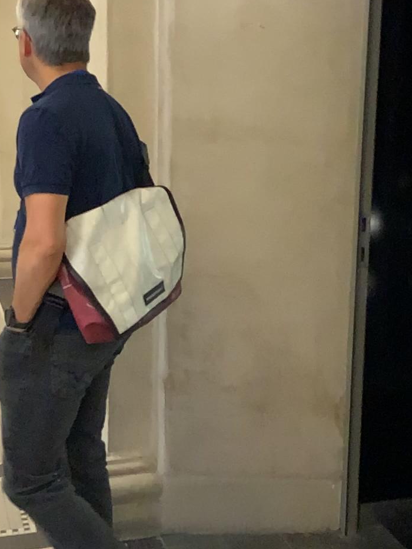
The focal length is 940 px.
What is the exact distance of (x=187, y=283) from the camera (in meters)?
3.09

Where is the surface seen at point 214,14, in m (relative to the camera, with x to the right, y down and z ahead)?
(0.03, -0.82, 2.92)

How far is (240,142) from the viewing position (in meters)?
3.01

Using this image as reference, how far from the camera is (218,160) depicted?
9.92 ft

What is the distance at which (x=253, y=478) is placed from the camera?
326 centimetres

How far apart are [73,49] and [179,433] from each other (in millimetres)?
1451

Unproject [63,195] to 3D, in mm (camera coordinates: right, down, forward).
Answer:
(-333, -186, 2209)

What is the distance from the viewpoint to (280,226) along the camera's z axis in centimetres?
307

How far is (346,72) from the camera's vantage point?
296cm

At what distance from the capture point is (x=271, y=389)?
126 inches

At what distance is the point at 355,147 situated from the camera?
3008 mm

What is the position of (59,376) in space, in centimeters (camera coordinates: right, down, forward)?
(-36, 25, 234)

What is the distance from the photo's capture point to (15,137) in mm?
2276

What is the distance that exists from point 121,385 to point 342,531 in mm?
930
